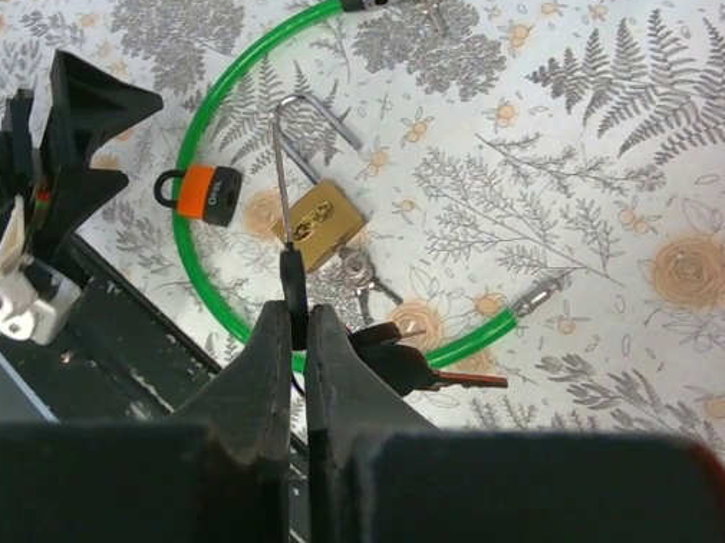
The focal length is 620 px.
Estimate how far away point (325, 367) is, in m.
0.101
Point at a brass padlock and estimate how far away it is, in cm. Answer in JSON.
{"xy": [328, 219], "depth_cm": 44.9}
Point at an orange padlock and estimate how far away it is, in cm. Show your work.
Position in the image: (208, 193)
Edges: (189, 217), (202, 165)
Size in the image = sqrt((202 - 189)^2 + (217 - 165)^2) = 54 px
Real size ≈ 4.2 cm
Depth = focal length * real size / size in the image = 620 * 4.2 / 54 = 48.2 cm
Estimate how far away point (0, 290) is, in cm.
33.9
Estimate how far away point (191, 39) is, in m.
0.555
